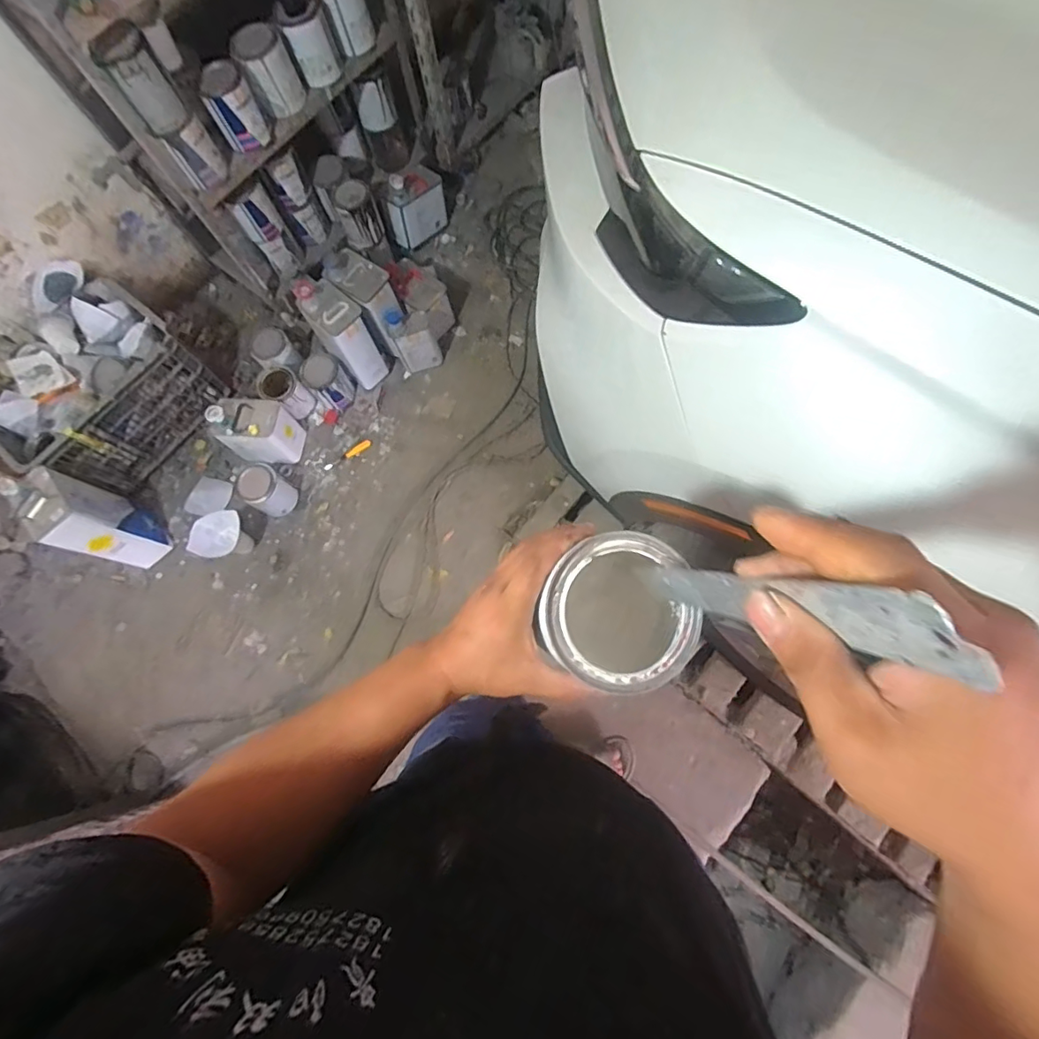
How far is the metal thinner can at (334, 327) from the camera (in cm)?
147.3
